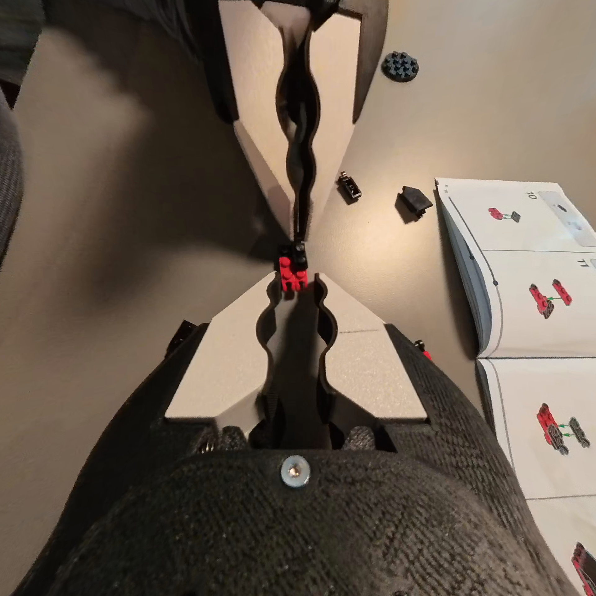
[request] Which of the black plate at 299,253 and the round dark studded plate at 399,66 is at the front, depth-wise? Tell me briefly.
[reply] The nearer one is the black plate.
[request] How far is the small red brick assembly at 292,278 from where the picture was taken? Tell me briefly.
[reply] I'd say 15 centimetres.
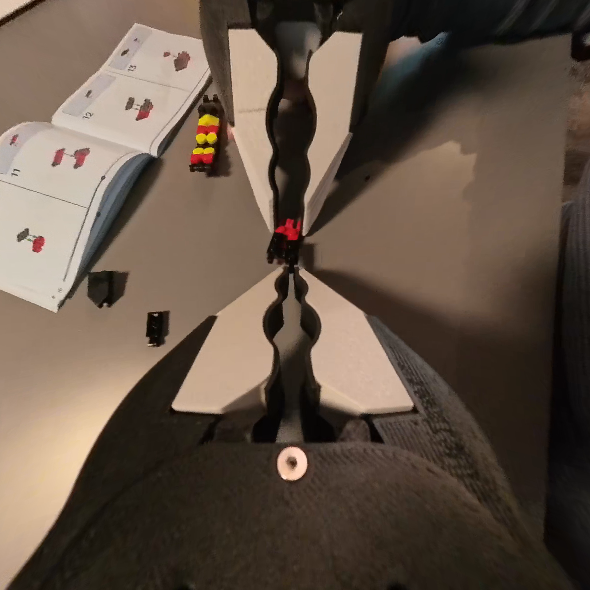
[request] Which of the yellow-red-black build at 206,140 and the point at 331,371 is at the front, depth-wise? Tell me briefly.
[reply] The nearer one is the point at 331,371.
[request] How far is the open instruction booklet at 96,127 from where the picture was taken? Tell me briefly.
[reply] I'd say 20 centimetres.
